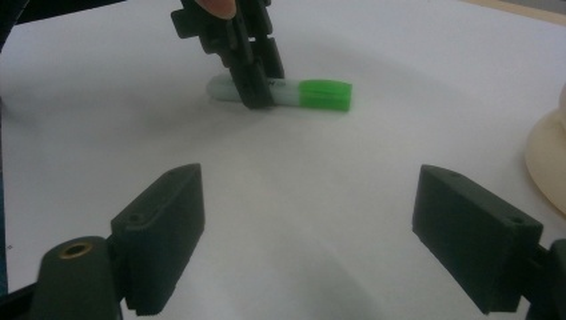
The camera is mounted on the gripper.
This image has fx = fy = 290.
Depth-wise, which is further back, the surface at x=162, y=38 or the highlighter at pixel x=314, y=94?
the surface at x=162, y=38

What's the depth of the surface at x=247, y=54 in this frame?
19.9 centimeters

Let me know the depth of the surface at x=417, y=140.
20.6 centimeters

Taking the surface at x=107, y=92 as the closer one, how much farther is the surface at x=321, y=27?
6.5 centimeters

I'm trying to figure out if the surface at x=166, y=88 or the surface at x=176, y=192 is closer to the camera. Which?
the surface at x=176, y=192

how far away is the highlighter at pixel x=314, y=94 from the surface at x=162, y=38
22.6 centimeters

